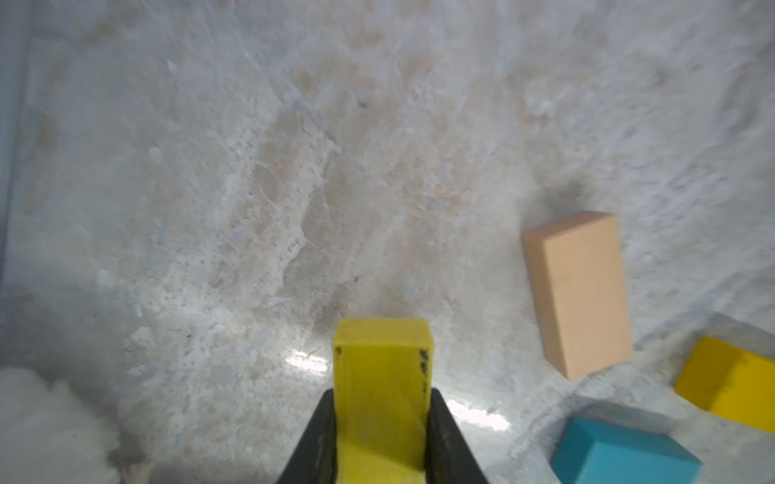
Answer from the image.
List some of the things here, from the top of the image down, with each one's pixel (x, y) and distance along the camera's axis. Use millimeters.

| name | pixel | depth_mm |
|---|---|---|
| tan rectangular block | [574, 264] | 101 |
| teal block | [589, 451] | 119 |

